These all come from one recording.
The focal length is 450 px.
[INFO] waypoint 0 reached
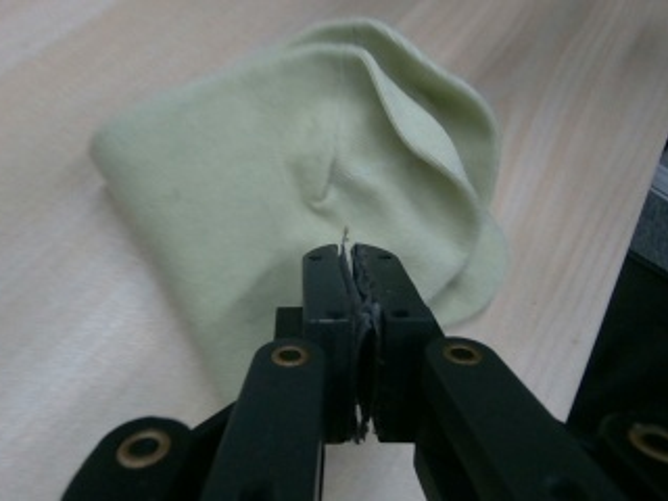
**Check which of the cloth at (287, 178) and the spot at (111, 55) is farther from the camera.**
The spot at (111, 55)

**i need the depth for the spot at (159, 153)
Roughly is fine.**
10 centimeters

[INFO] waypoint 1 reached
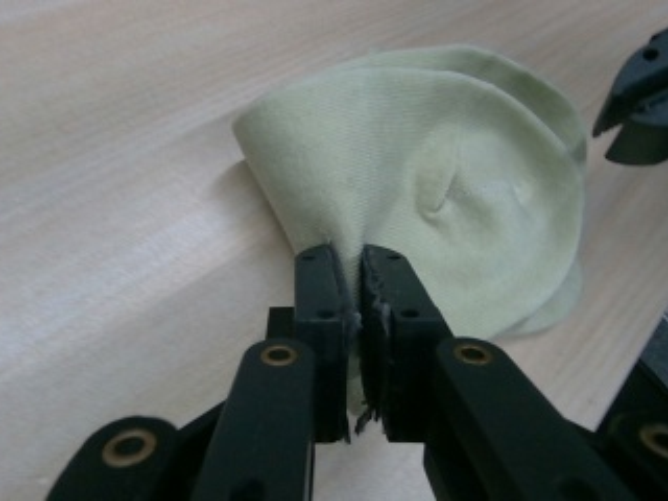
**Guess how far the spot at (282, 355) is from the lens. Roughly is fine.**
7 centimeters

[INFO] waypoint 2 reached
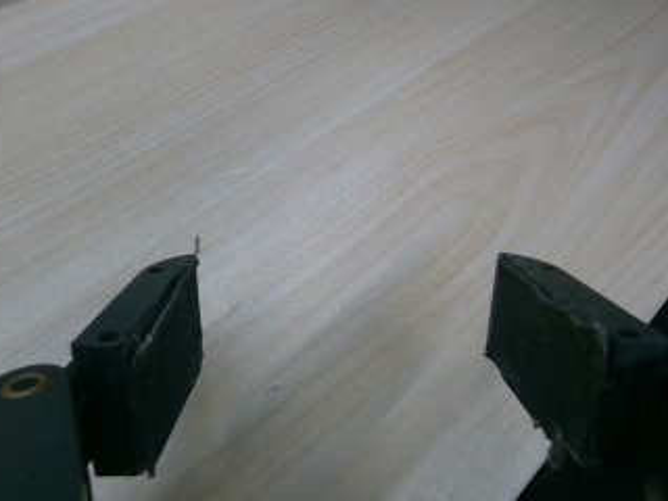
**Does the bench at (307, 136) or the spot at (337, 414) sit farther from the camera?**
The bench at (307, 136)

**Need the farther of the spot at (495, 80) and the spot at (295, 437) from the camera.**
The spot at (495, 80)

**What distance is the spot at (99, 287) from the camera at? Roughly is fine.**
12 centimeters

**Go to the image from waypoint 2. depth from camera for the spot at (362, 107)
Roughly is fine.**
16 centimeters

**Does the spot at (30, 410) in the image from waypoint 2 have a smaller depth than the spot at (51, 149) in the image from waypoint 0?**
Yes

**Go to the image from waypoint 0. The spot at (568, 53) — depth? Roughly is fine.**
21 centimeters

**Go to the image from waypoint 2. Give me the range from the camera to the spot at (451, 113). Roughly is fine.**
16 centimeters

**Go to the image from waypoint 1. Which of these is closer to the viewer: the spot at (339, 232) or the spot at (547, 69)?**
The spot at (339, 232)

